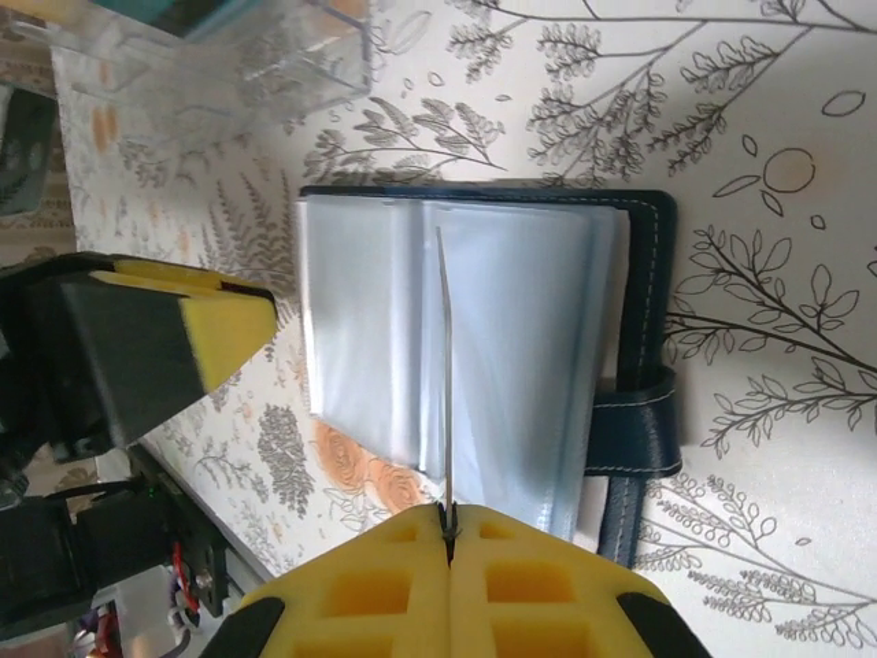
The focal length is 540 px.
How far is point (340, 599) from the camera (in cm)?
6.9
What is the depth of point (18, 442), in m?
0.17
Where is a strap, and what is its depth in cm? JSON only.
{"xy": [635, 425], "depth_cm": 12.6}
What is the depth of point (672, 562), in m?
0.14
